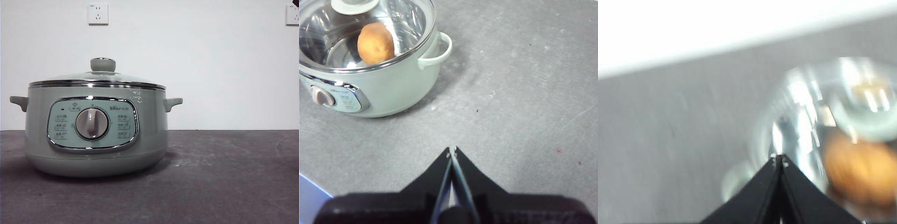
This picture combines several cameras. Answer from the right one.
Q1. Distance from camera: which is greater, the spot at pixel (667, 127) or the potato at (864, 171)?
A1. the spot at pixel (667, 127)

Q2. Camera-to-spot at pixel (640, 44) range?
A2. 75.0 cm

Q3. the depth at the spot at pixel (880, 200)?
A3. 34.8 cm

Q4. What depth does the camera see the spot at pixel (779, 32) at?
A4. 79.5 cm

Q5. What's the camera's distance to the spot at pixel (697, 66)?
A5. 72.7 cm

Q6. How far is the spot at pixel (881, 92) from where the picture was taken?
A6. 26.8 cm

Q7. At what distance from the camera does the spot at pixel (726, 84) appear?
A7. 65.8 cm

